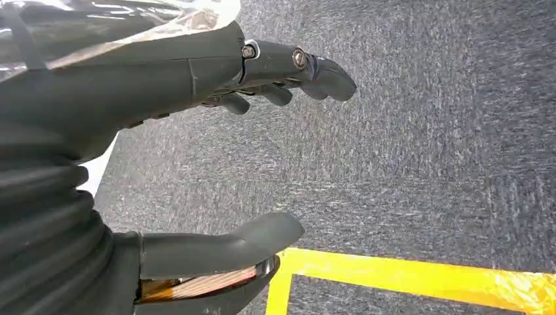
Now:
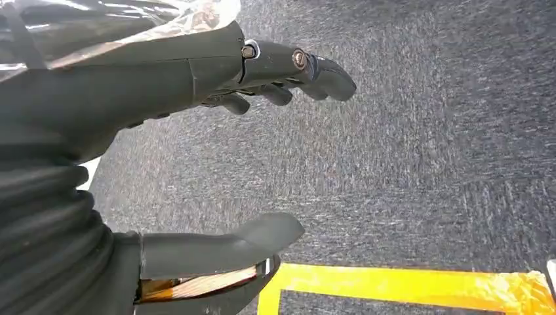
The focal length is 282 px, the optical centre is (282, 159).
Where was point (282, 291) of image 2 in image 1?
[294, 276]
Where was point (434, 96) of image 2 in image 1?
[463, 81]
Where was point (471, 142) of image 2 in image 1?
[500, 133]
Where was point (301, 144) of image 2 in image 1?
[318, 129]
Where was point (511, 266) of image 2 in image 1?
[536, 265]
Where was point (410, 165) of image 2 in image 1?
[432, 155]
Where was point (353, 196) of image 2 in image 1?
[370, 184]
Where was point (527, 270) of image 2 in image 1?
[553, 270]
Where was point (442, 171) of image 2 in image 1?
[466, 163]
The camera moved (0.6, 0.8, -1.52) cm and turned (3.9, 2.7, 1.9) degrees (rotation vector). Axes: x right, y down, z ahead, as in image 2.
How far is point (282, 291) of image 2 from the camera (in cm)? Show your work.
Same point in image 1: (294, 276)
Lens distortion: small
Without the rotation = (294, 276) rotated by (-3.9, -2.7, -1.9) degrees = (285, 299)
Disparity in y = 299 − 291 = 8 px, too small to triangulate
Depth by eye ≈ 65.8 cm
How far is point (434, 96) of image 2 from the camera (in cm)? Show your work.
Same point in image 1: (463, 81)
Lens distortion: small
Without the rotation = (463, 81) rotated by (-3.9, -2.7, -1.9) degrees = (440, 98)
Disparity in x = 440 − 434 = 6 px, too small to triangulate
Depth by eye ≈ 65.3 cm
